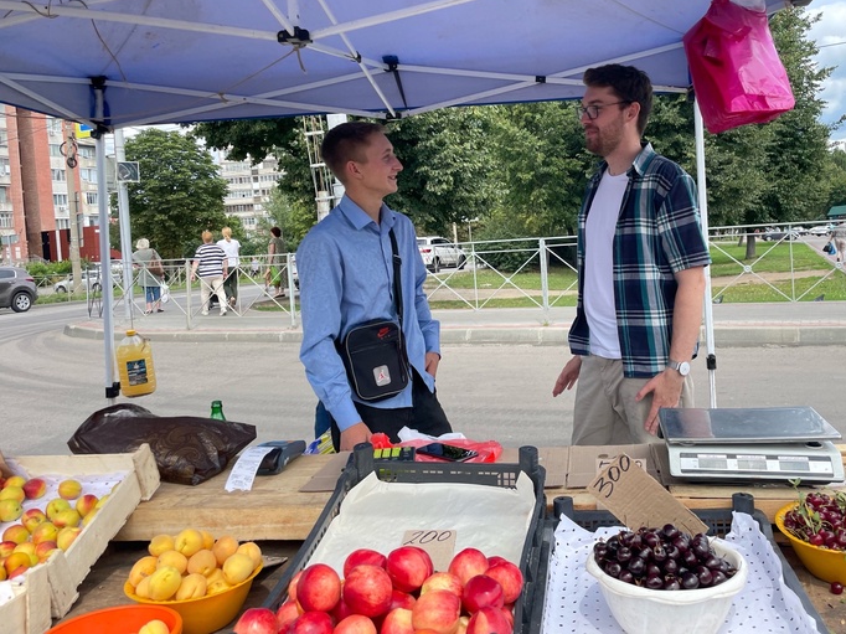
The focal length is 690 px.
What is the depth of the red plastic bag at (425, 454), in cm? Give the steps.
Endpoints: (403, 446), (502, 450)
Actual size ≈ 31.0 cm
Size in the image = √((502 - 403)² + (450 - 446)²) = 99 px
Distance from the camera = focal length · actual size / size in the image = 690 · 31.0 / 99 = 216.1 cm
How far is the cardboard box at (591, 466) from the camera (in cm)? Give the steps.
Endpoints: (566, 469), (659, 465)
Actual size ≈ 29.6 cm
Size in the image = √((659 - 566)² + (469 - 465)²) = 93 px
Distance from the camera = focal length · actual size / size in the image = 690 · 29.6 / 93 = 219.6 cm
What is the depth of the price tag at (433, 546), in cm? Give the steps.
Endpoints: (401, 545), (455, 545)
Actual size ≈ 12.7 cm
Size in the image = 455 - 401 = 54 px
Distance from the camera = focal length · actual size / size in the image = 690 · 12.7 / 54 = 162.3 cm
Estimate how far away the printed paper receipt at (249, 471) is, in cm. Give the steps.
Endpoints: (258, 445), (232, 492)
Actual size ≈ 17.8 cm
Size in the image = √((258 - 232)² + (492 - 445)²) = 54 px
Distance from the camera = focal length · actual size / size in the image = 690 · 17.8 / 54 = 227.4 cm
